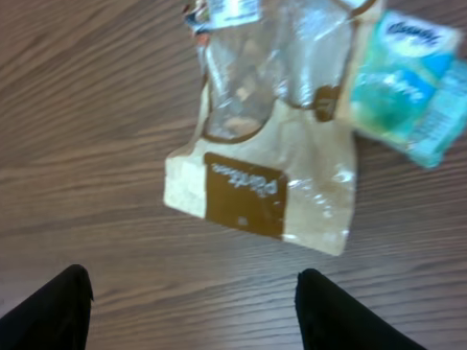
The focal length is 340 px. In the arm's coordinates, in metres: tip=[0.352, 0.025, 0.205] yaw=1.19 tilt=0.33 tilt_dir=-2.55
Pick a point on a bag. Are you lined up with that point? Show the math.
Bag: at (273, 162)
Where the gripper would land: (263, 158)
Error right in the picture ≈ 0.006 m
Error up in the picture ≈ -0.002 m
Picture right, in the arm's axes = (cos(yaw), sin(yaw)) = (cos(1.19), sin(1.19)) = (0.372, 0.928)
Picture up, in the arm's axes = (-sin(yaw), cos(yaw)) = (-0.928, 0.372)
Move = error right × picture right + error up × picture up = 0.006 × (0.372, 0.928) + (-0.002) × (-0.928, 0.372) = (0.004, 0.005) m
New position = tip + move = (0.352, 0.025) + (0.004, 0.005) = (0.356, 0.030) m
Distance to move = √(0.004² + 0.005²) = 0.006 m
Lined up (within 0.02 m)? 0.006 < 0.02, so yes
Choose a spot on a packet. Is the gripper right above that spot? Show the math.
Packet: at (419, 84)
Where the gripper would land: (263, 158)
Error right in the picture ≈ 0.091 m
Error up in the picture ≈ 0.054 m
Picture right, in the arm's axes = (cos(yaw), sin(yaw)) = (cos(1.19), sin(1.19)) = (0.372, 0.928)
Picture up, in the arm's axes = (-sin(yaw), cos(yaw)) = (-0.928, 0.372)
Move = error right × picture right + error up × picture up = 0.091 × (0.372, 0.928) + 0.054 × (-0.928, 0.372) = (-0.016, 0.105) m
New position = tip + move = (0.352, 0.025) + (-0.016, 0.105) = (0.336, 0.130) m
Distance to move = √((-0.016)² + 0.105²) = 0.106 m
Lined up (within 0.02 m)? 0.106 ≥ 0.02, so no
